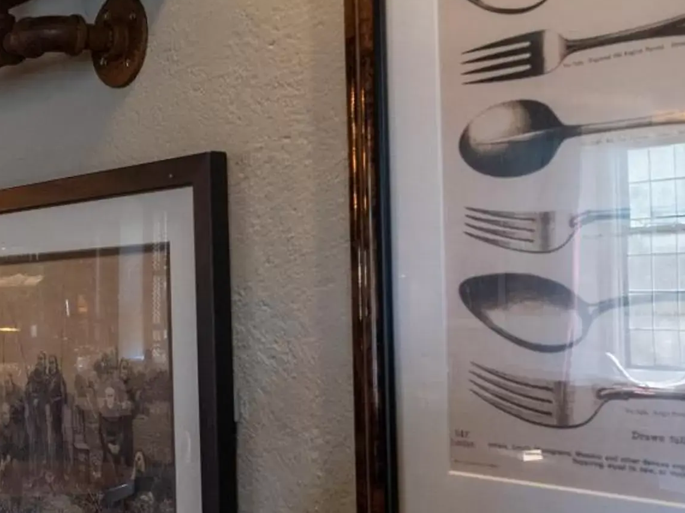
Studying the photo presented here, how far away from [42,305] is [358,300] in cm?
39

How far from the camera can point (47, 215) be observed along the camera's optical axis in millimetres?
1024

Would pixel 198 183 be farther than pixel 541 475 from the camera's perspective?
Yes

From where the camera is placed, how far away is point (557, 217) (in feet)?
2.24

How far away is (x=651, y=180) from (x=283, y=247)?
29 cm

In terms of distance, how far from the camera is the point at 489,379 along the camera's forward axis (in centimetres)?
71

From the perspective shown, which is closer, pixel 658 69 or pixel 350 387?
pixel 658 69

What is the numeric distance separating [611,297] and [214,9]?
42cm

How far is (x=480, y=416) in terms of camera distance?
72cm

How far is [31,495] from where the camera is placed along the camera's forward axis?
105 cm

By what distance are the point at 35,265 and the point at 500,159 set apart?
20.3 inches

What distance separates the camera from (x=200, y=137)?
91 centimetres

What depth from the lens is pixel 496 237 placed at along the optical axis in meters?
0.71

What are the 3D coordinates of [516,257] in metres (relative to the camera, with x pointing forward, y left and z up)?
(0.70, -0.10, 0.00)

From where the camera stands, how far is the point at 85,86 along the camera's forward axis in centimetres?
102

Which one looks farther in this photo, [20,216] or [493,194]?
[20,216]

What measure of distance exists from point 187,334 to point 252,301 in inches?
2.6

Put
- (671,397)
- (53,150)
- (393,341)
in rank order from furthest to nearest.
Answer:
(53,150)
(393,341)
(671,397)

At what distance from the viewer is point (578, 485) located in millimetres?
671

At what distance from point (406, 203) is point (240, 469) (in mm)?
266

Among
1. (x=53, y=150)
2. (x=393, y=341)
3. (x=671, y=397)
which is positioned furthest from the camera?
(x=53, y=150)

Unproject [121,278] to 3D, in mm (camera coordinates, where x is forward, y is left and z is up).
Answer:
(956, 193, -19)

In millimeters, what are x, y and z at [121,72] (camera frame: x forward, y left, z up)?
(975, 197, 165)
